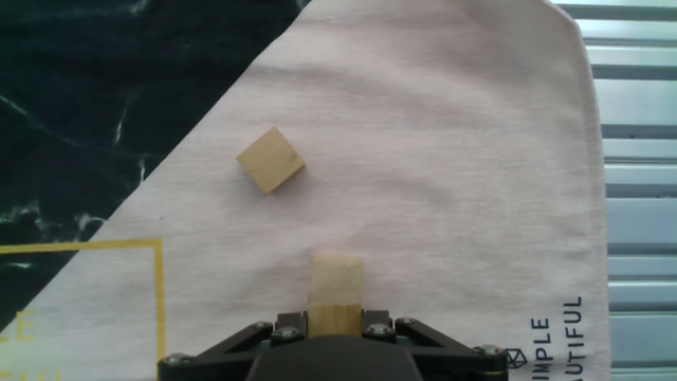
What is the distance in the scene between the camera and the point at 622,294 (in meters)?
0.325

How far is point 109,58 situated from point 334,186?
16.4 centimetres

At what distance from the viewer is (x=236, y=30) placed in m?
0.308

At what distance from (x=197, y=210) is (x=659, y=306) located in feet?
1.040

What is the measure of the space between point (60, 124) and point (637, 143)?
0.378m

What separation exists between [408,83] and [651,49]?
6.58 inches

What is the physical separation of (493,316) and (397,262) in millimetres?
73

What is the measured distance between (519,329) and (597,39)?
0.657ft

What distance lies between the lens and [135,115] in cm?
30.6

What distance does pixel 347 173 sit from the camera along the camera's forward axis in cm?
31.2

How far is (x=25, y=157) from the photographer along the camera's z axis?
0.991ft

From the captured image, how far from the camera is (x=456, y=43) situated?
314 mm

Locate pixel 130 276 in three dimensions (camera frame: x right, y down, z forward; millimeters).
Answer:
(-135, 58, 306)

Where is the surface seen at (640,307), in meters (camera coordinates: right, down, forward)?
(0.203, 0.082, 0.326)

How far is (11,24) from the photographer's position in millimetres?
301

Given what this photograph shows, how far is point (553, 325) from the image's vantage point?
318 millimetres

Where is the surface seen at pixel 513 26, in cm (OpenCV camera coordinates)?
(11.1, -10.3, 31.0)

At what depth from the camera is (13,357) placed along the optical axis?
302 millimetres
